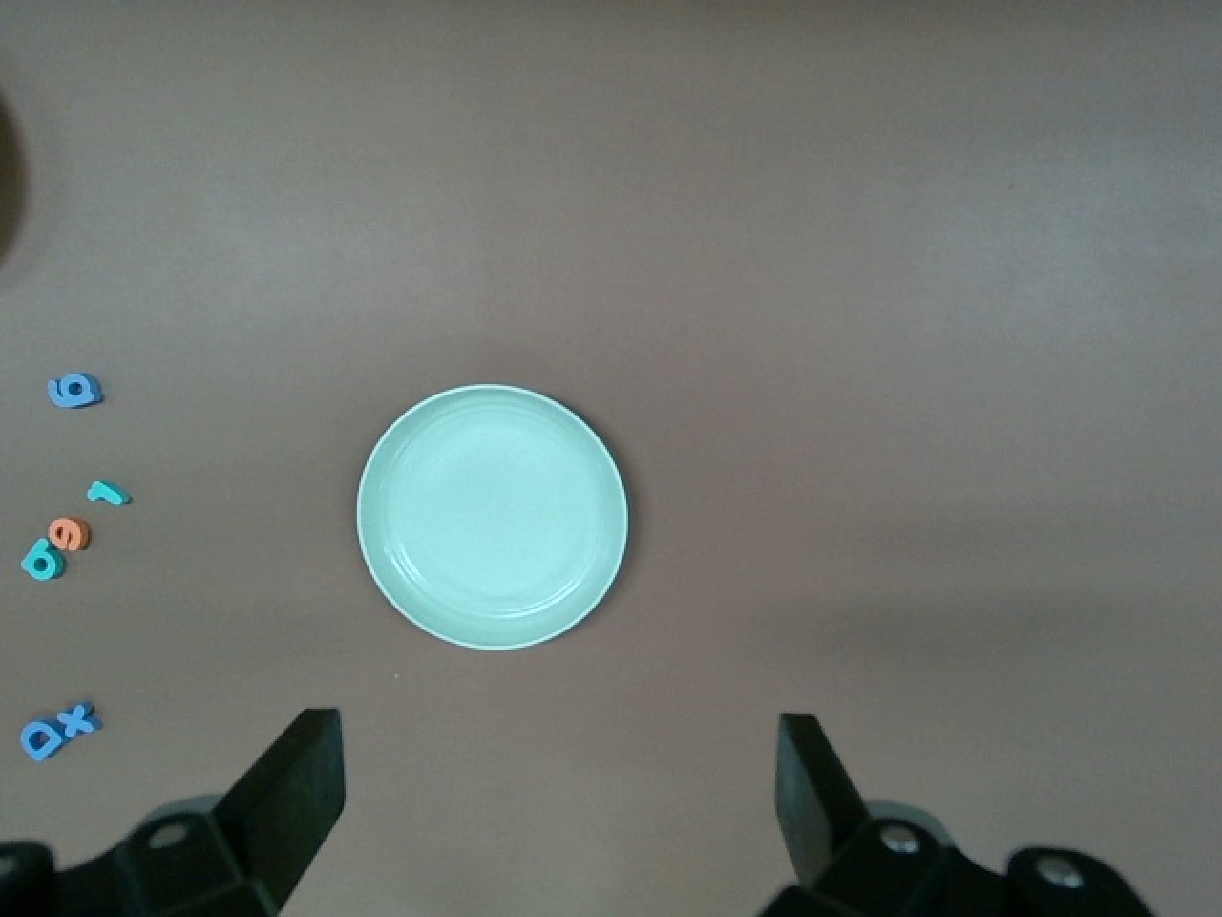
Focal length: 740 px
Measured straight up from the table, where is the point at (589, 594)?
1.8 centimetres
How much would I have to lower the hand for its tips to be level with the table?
39.9 centimetres
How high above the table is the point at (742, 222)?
0.0 centimetres
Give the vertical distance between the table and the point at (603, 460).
2.0 centimetres
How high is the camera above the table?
55.2 centimetres
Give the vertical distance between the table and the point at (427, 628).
2.4 centimetres
